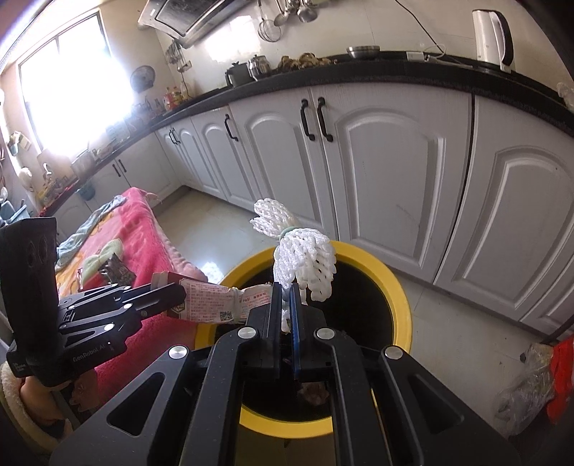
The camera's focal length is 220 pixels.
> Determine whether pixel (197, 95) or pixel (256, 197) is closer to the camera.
Pixel (256, 197).
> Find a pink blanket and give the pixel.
(136, 229)
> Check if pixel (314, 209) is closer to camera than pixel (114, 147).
Yes.
